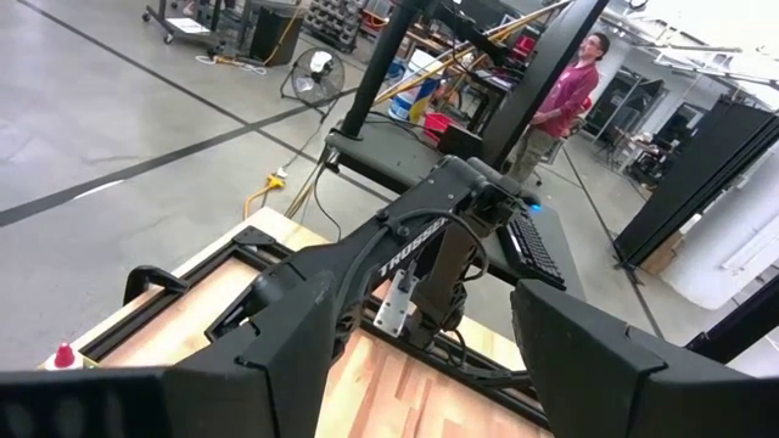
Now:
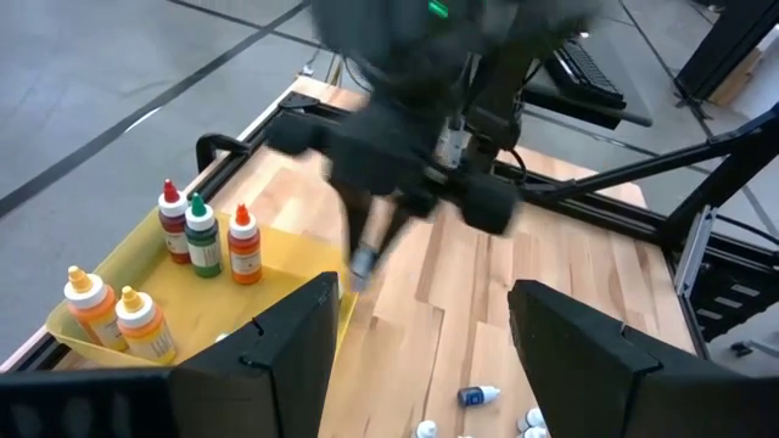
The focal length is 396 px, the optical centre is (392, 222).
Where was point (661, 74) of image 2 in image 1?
[602, 235]
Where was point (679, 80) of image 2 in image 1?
[617, 244]
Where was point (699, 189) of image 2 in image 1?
hidden
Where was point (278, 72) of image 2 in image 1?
[252, 169]
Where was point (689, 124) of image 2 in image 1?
[624, 288]
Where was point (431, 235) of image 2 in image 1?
[356, 416]
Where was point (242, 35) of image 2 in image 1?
[227, 128]
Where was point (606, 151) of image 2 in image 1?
hidden
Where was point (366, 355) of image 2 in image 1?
out of view
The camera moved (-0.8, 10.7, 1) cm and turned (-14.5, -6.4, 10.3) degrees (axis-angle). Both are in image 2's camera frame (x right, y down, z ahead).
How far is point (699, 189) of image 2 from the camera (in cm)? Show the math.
Match in image 1: hidden, so can't triangulate
Estimated depth ~ 63.2 cm
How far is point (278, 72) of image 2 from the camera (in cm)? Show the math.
Match in image 1: (252, 169)
Lens distortion: small
Without the rotation = (252, 169) rotated by (14.5, 6.4, -10.3) degrees = (277, 89)
Shift in y = 89 - 72 = 17 px
Pixels from centre = 89 - 222 = -133 px
Depth = (focal length * move down - pixels from centre * move ahead) / shift = (396 * 10.7 - (-133) * 1) / 17 = (4237.2 - (-133)) / 17 = 4370.2 / 17 = 257.1 cm
